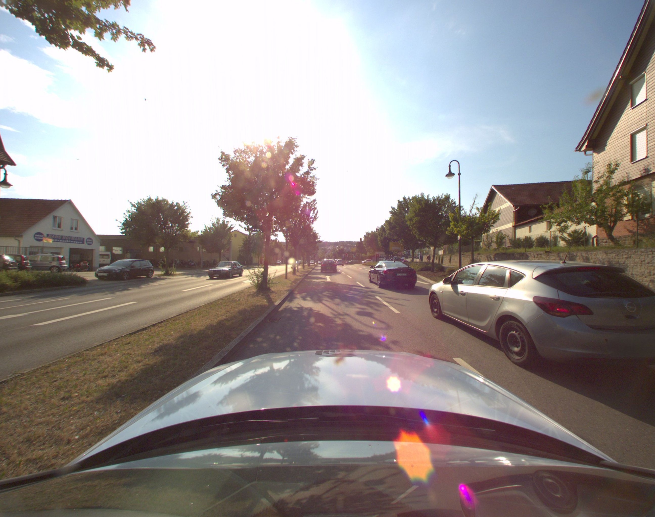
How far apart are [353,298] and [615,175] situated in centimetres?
1768

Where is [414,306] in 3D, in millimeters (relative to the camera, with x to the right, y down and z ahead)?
(2587, 1529, 7691)

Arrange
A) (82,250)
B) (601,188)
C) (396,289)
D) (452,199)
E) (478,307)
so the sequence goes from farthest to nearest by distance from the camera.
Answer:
(82,250)
(452,199)
(601,188)
(396,289)
(478,307)

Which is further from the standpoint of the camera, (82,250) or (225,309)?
(82,250)

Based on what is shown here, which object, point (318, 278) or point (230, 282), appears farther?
point (318, 278)

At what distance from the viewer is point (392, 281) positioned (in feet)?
37.1

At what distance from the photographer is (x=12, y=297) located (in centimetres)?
1033

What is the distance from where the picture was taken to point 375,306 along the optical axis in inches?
301

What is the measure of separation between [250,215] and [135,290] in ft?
25.8

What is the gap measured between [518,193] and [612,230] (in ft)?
58.1

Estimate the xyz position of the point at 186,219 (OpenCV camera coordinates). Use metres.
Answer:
(-14.29, -3.62, 23.97)

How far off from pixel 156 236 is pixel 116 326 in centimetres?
1936

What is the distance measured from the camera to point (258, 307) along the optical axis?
23.0 feet

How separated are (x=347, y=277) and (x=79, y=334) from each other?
1567 centimetres

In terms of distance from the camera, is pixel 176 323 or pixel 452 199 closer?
pixel 176 323

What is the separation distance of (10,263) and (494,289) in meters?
26.9

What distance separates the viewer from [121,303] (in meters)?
8.78

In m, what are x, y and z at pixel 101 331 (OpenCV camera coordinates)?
(-4.95, 1.58, 5.27)

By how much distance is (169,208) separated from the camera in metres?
22.1

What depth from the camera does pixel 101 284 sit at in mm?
15374

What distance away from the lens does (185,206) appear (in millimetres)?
23195

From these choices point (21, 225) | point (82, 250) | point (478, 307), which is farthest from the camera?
point (82, 250)

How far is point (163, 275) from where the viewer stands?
22.9 meters
